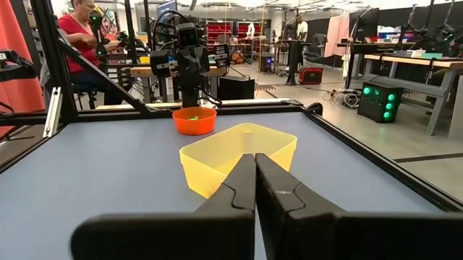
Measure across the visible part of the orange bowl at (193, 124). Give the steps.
Physical span: about 10.6 cm
Opposite edges: (173, 120), (215, 120)
Span in pixels = 215 - 173 = 42 px
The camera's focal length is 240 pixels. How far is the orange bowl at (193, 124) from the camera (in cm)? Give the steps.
Distance = focal length * physical span / span in pixels = 240 * 10.6 / 42 = 60.6 cm
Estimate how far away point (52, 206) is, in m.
0.348
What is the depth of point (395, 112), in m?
3.166
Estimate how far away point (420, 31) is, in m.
3.349
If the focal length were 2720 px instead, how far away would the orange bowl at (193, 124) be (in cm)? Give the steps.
Distance = focal length * physical span / span in pixels = 2720 * 10.6 / 42 = 686.5 cm
